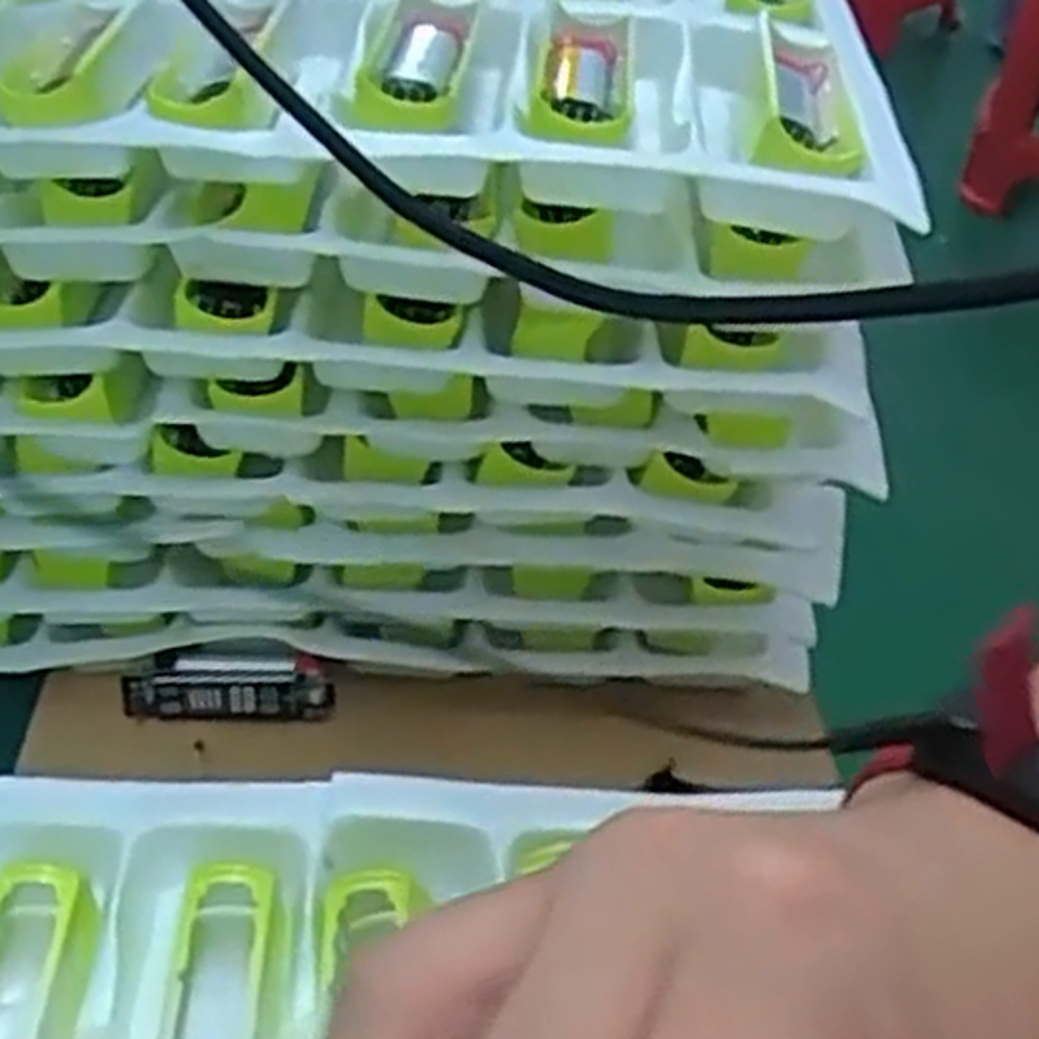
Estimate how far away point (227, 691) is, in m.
0.452
